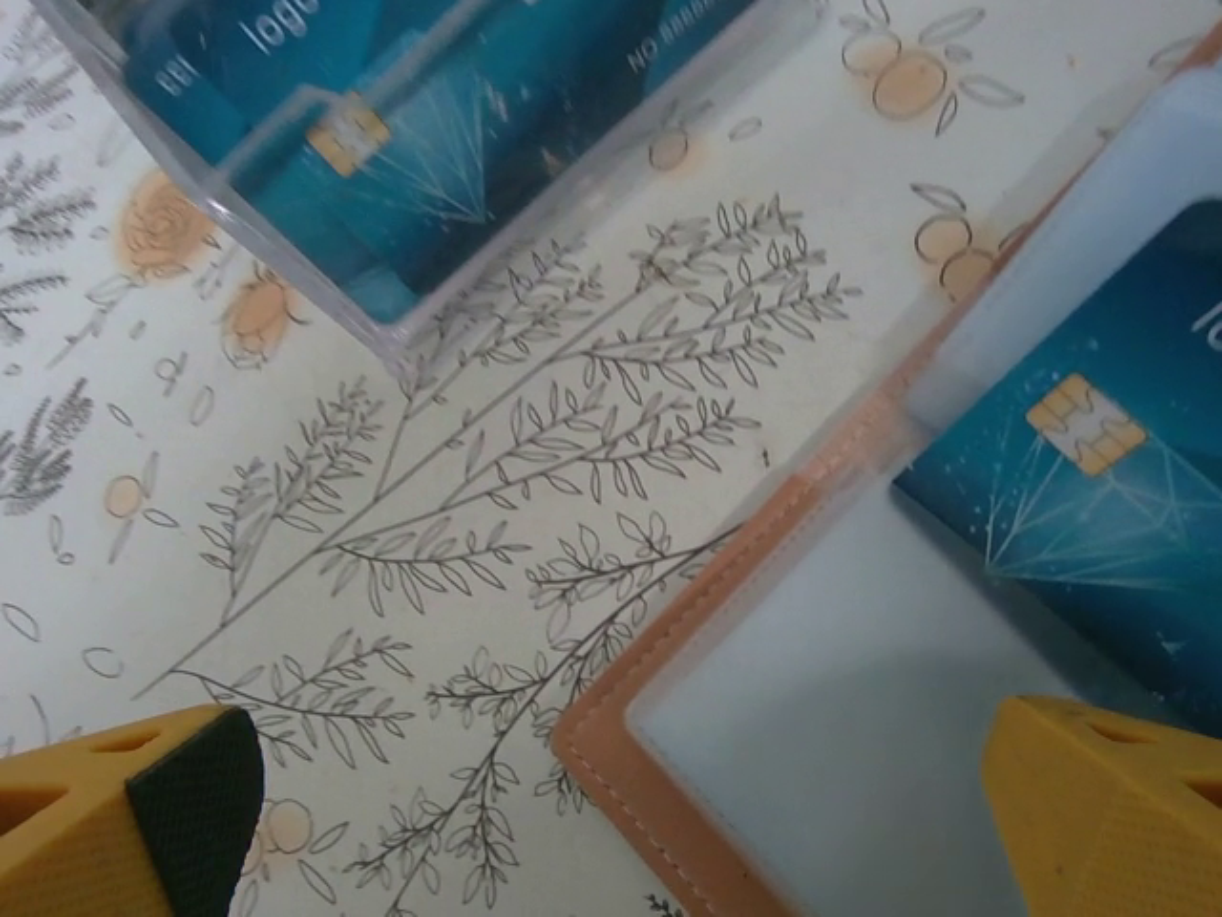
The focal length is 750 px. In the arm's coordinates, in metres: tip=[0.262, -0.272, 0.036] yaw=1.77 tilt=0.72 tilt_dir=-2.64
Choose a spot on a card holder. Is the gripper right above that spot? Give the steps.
Card holder: pixel (760, 822)
Spot straight below the gripper: (663, 716)
Gap right in the image ≈ 0.014 m
Gap up in the image ≈ -0.015 m
Image right, in the arm's axes = (cos(yaw), sin(yaw)) = (cos(1.77), sin(1.77)) = (-0.198, 0.980)
Image up, in the arm's axes = (-sin(yaw), cos(yaw)) = (-0.980, -0.198)
Move = gap right × image right + gap up × image up = 0.014 × (-0.198, 0.980) + (-0.015) × (-0.980, -0.198) = (0.012, 0.017) m
Goal = tip + move = (0.262, -0.272) + (0.012, 0.017) = (0.274, -0.255) m
Length of the move = √(0.012² + 0.017²) = 0.021 m
Lined up (within 0.02 m)? 0.021 ≥ 0.02, so no
